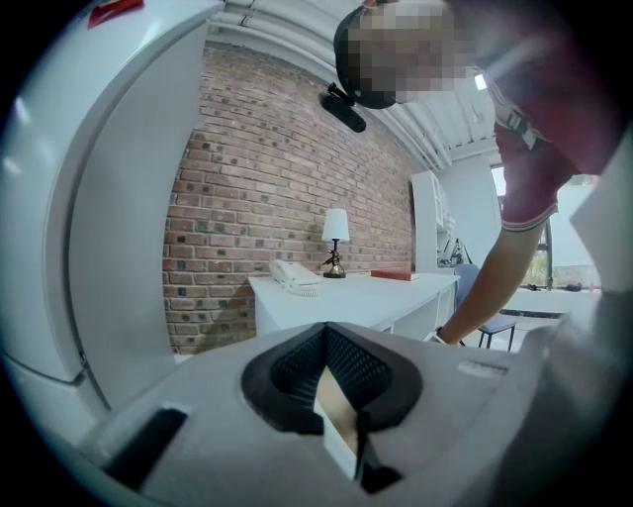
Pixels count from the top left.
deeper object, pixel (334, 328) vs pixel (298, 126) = Pixel (298, 126)
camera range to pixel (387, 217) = 54.1 inches
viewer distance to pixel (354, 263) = 43.5 inches
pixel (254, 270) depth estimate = 28.2 inches
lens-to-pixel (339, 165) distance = 41.1 inches
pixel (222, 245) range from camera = 24.8 inches
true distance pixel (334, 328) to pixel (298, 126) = 47.2 inches
